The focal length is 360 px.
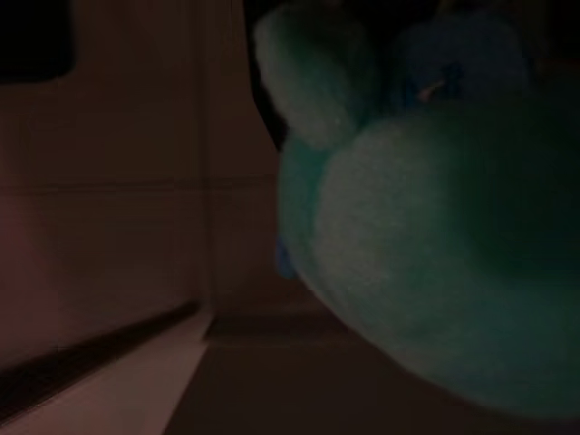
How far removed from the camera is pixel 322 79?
6.2 cm

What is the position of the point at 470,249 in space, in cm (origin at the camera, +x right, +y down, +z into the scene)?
(3.1, 0.5, 6.2)

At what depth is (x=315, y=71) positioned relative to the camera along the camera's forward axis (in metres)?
0.06

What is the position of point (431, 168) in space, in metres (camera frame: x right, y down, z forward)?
(0.025, -0.010, 0.063)

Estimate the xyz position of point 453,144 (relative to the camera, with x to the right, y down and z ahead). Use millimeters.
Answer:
(28, -14, 62)

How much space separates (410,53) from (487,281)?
0.05m

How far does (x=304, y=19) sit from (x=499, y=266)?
5.6cm

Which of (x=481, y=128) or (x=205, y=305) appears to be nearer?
(x=481, y=128)

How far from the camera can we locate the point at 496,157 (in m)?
0.06

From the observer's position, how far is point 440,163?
0.204 ft

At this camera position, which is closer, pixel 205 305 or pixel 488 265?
pixel 488 265

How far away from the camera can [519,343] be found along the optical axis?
0.07 m

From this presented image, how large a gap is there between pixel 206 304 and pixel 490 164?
768mm

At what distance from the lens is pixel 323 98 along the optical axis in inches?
2.51

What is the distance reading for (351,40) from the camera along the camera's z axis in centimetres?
6.5

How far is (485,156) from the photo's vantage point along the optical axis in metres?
0.06

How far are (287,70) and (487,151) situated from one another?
3.7 cm

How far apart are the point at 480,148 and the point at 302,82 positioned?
0.108ft

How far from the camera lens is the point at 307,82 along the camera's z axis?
0.06 meters
